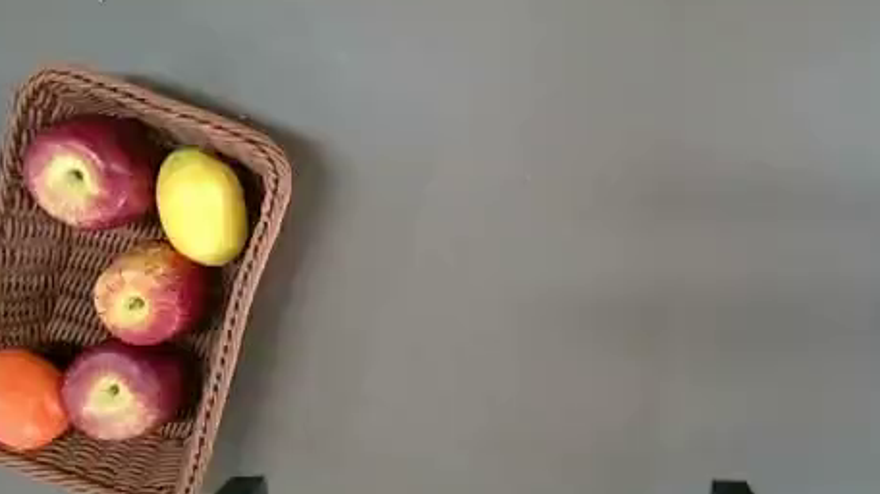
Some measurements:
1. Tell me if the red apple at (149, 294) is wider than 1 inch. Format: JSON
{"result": true}
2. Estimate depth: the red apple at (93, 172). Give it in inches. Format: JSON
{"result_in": 19.4}
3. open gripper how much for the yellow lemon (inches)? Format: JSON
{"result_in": 2.3}
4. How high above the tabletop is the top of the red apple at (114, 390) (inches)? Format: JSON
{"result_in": 3.0}
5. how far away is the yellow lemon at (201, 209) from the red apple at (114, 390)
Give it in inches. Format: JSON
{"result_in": 5.7}
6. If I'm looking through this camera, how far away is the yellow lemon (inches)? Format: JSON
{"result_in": 20.0}
